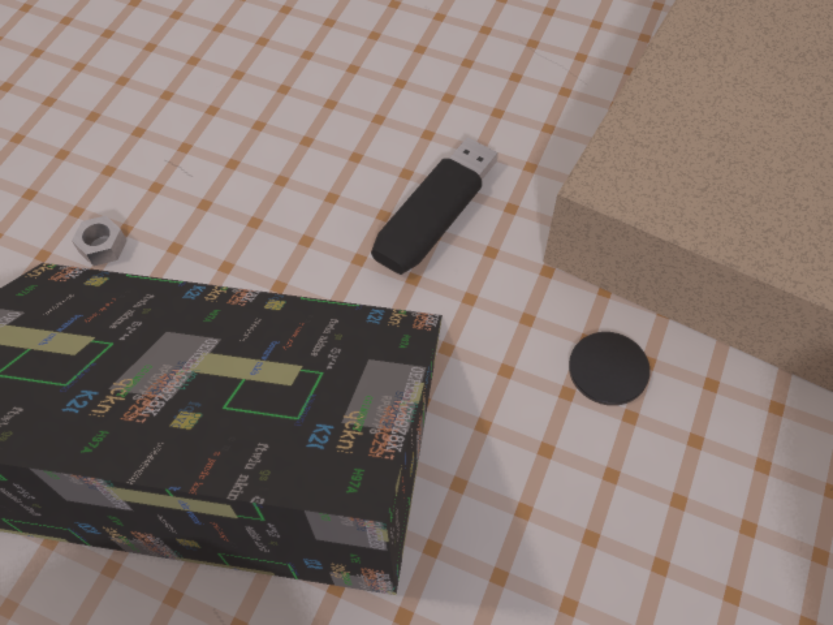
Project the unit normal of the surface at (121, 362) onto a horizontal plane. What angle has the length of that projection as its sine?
37 deg

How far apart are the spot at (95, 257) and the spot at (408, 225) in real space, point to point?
95mm

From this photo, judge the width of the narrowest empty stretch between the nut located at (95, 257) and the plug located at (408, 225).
77mm

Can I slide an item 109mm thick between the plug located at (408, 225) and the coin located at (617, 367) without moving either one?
no

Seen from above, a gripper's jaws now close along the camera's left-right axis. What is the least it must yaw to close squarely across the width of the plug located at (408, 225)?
36 deg

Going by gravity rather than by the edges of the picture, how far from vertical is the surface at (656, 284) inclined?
0 deg

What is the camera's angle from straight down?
30 deg

